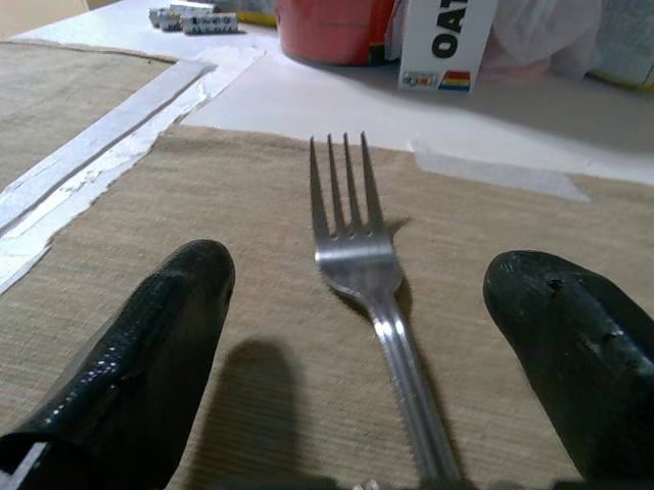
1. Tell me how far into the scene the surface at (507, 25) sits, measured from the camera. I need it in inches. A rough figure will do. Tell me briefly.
9 inches, roughly.
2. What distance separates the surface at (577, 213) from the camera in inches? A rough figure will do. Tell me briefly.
6 inches, roughly.
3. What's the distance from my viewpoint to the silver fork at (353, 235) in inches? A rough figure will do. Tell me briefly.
About 6 inches.
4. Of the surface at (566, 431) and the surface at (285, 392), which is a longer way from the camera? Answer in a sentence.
I'd go with the surface at (285, 392).
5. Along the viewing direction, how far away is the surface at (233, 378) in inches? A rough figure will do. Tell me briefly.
Maybe 4 inches.
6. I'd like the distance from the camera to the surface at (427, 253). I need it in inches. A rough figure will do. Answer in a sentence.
It's about 5 inches away.
